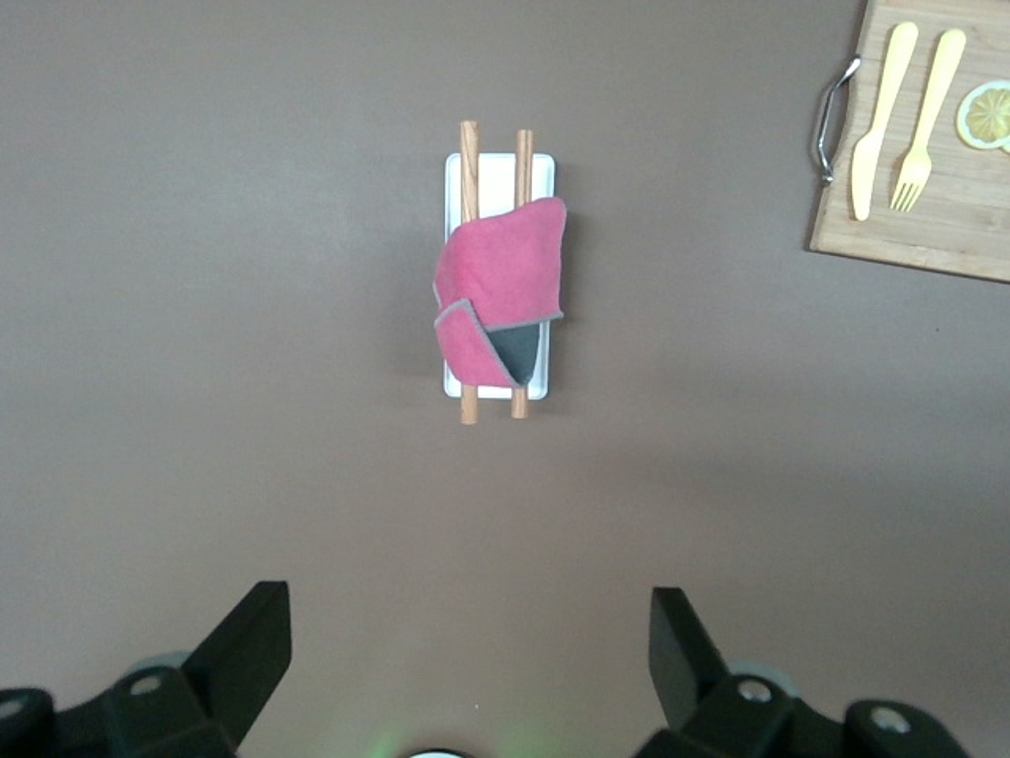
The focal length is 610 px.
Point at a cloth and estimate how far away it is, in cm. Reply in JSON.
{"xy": [499, 264], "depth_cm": 49.4}
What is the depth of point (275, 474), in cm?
66.3
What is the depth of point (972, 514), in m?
0.638
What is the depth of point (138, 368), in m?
0.649
